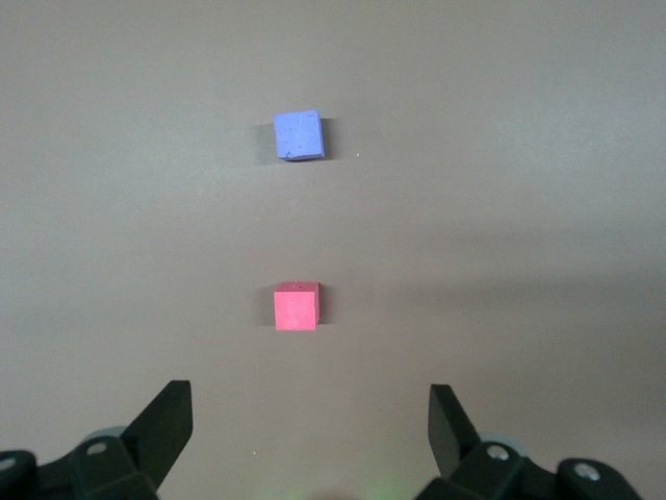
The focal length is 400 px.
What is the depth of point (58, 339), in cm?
67.6
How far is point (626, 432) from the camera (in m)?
0.661
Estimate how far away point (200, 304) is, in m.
0.657
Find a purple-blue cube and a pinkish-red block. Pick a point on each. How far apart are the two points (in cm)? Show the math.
Purple-blue cube: pixel (299, 140), depth ≈ 55.3 cm
Pinkish-red block: pixel (297, 297), depth ≈ 58.8 cm
Gap in the image plane ≈ 21.9 cm
Depth gap = 58.8 − 55.3 = 3.5 cm
Straight-line distance = √(gap in the image plane² + depth gap²) = √(21.9² + 3.5²) = 22.2 cm
